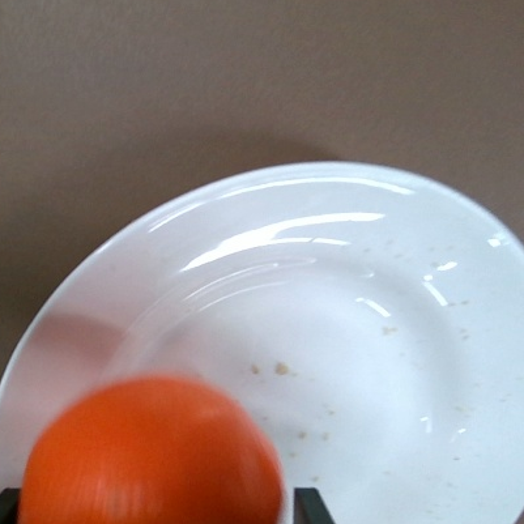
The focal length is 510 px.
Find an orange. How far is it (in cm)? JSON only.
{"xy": [150, 508], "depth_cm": 11.7}
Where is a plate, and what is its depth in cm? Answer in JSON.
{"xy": [370, 312], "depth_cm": 19.9}
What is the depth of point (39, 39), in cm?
15.9
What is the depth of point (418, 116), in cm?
19.2
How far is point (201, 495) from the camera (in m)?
0.120
